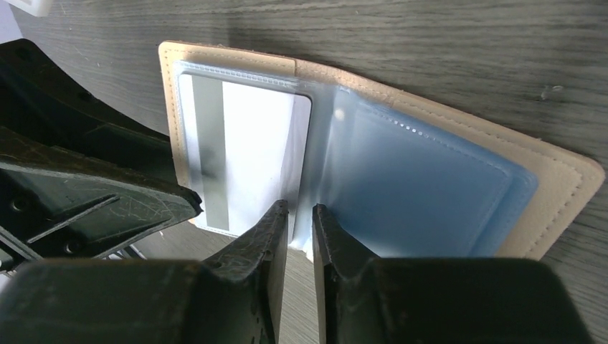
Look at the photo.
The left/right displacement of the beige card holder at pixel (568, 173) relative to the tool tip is 74 mm to the right.
